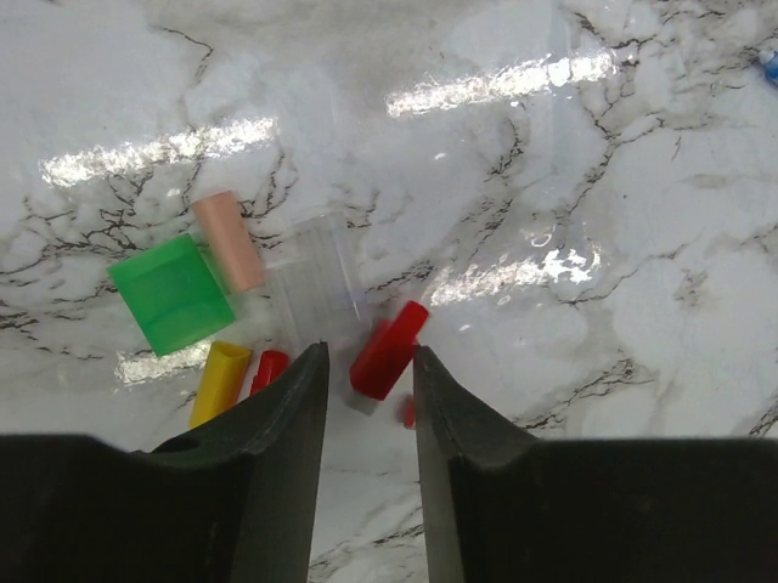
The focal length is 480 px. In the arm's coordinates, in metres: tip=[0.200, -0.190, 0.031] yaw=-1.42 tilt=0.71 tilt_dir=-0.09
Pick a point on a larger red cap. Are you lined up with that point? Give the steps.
Larger red cap: at (389, 350)
Going straight down, the gripper lands at: (367, 347)
Error right in the image ~ 0.007 m
Error up in the image ~ 0.000 m
Image right, in the arm's axes = (cos(yaw), sin(yaw)) = (cos(-1.42), sin(-1.42)) = (0.150, -0.989)
Image up, in the arm's axes = (-sin(yaw), cos(yaw)) = (0.989, 0.150)
Move = error right * image right + error up * image up = 0.007 * (0.150, -0.989) + 0.000 * (0.989, 0.150) = (0.001, -0.007) m
Target = tip + move = (0.200, -0.190) + (0.001, -0.007) = (0.201, -0.197) m
Distance to move = sqrt(0.001**2 + (-0.007)**2) = 0.007 m
Lined up (within 0.02 m)? 0.007 < 0.02, so yes
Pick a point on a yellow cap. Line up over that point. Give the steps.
Yellow cap: at (220, 380)
Going straight down, the gripper lands at: (367, 347)
Error right in the image ~ -0.047 m
Error up in the image ~ -0.008 m
Image right, in the arm's axes = (cos(yaw), sin(yaw)) = (cos(-1.42), sin(-1.42)) = (0.150, -0.989)
Image up, in the arm's axes = (-sin(yaw), cos(yaw)) = (0.989, 0.150)
Move = error right * image right + error up * image up = -0.047 * (0.150, -0.989) + (-0.008) * (0.989, 0.150) = (-0.015, 0.045) m
Target = tip + move = (0.200, -0.190) + (-0.015, 0.045) = (0.185, -0.145) m
Distance to move = sqrt((-0.015)**2 + 0.045**2) = 0.047 m
Lined up before the move (within 0.02 m)? 0.047 >= 0.02, so no
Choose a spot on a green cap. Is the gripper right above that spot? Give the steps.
Green cap: at (170, 294)
Going straight down, the gripper lands at: (367, 347)
Error right in the image ~ -0.059 m
Error up in the image ~ 0.021 m
Image right, in the arm's axes = (cos(yaw), sin(yaw)) = (cos(-1.42), sin(-1.42)) = (0.150, -0.989)
Image up, in the arm's axes = (-sin(yaw), cos(yaw)) = (0.989, 0.150)
Move = error right * image right + error up * image up = -0.059 * (0.150, -0.989) + 0.021 * (0.989, 0.150) = (0.012, 0.062) m
Target = tip + move = (0.200, -0.190) + (0.012, 0.062) = (0.212, -0.128) m
Distance to move = sqrt(0.012**2 + 0.062**2) = 0.063 m
Lined up (within 0.02 m)? 0.063 >= 0.02, so no
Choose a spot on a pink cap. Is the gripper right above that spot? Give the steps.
Pink cap: at (229, 241)
Going straight down, the gripper lands at: (367, 347)
Error right in the image ~ -0.041 m
Error up in the image ~ 0.037 m
Image right, in the arm's axes = (cos(yaw), sin(yaw)) = (cos(-1.42), sin(-1.42)) = (0.150, -0.989)
Image up, in the arm's axes = (-sin(yaw), cos(yaw)) = (0.989, 0.150)
Move = error right * image right + error up * image up = -0.041 * (0.150, -0.989) + 0.037 * (0.989, 0.150) = (0.030, 0.046) m
Target = tip + move = (0.200, -0.190) + (0.030, 0.046) = (0.230, -0.144) m
Distance to move = sqrt(0.030**2 + 0.046**2) = 0.055 m
Lined up (within 0.02 m)? 0.055 >= 0.02, so no
